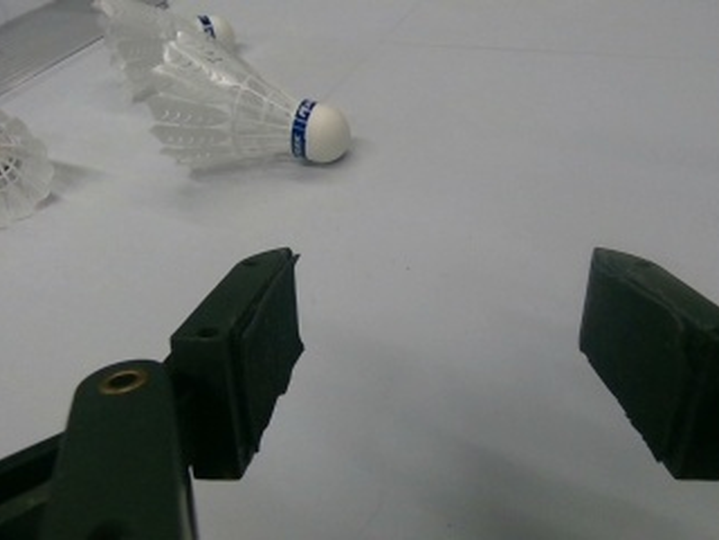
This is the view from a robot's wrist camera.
### Nearer to camera: point column 329, row 43, or the cork at column 326, row 133?
That would be the cork at column 326, row 133.

### Nearer to camera: point column 650, row 471, or point column 25, row 163?
That would be point column 650, row 471.

### Nearer to camera: point column 504, row 473, or point column 547, row 329?
That would be point column 504, row 473.

